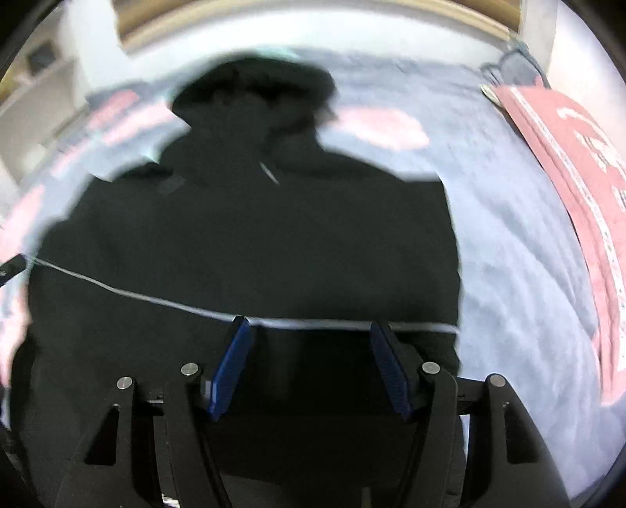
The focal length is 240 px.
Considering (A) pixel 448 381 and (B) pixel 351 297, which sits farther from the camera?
(B) pixel 351 297

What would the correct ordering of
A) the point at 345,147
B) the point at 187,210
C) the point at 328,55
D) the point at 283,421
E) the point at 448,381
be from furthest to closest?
1. the point at 328,55
2. the point at 345,147
3. the point at 187,210
4. the point at 283,421
5. the point at 448,381

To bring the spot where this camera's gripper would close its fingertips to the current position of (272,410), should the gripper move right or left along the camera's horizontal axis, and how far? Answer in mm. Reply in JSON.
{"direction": "left", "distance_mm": 26}

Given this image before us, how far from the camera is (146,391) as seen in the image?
6.3 cm

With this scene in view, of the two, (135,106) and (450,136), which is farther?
(135,106)

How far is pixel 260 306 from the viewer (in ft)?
0.566

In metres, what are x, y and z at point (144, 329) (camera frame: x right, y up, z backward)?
(-0.146, -0.058, -0.170)

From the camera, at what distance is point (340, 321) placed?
0.523 ft

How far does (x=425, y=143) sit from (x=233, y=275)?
33.2 centimetres

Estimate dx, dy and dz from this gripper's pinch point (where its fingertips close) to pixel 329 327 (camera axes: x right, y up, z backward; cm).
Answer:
(1.1, -0.7, -2.9)

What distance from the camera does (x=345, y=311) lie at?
6.39 inches

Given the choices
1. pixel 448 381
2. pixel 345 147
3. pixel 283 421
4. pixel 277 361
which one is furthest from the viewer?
pixel 345 147

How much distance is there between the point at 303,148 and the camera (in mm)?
266

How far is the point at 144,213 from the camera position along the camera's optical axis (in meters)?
0.235

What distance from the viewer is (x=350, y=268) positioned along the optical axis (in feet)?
0.587

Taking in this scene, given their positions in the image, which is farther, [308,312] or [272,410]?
[308,312]

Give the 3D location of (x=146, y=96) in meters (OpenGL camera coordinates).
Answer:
(-0.580, 0.582, -0.544)

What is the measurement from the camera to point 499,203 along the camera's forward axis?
0.252 m

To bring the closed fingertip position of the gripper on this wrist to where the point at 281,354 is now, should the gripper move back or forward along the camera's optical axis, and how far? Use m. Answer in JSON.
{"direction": "forward", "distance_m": 0.024}

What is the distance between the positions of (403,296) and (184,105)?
0.443 m

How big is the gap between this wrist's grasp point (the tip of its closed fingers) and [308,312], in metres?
0.036

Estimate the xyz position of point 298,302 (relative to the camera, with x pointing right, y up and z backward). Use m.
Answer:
(-0.010, -0.028, -0.171)

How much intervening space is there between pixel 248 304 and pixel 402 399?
0.132 meters

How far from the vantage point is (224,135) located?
0.938 ft

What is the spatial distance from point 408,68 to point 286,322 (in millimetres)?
711

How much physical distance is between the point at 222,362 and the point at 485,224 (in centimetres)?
30.3

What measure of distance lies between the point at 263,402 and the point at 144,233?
0.212 m
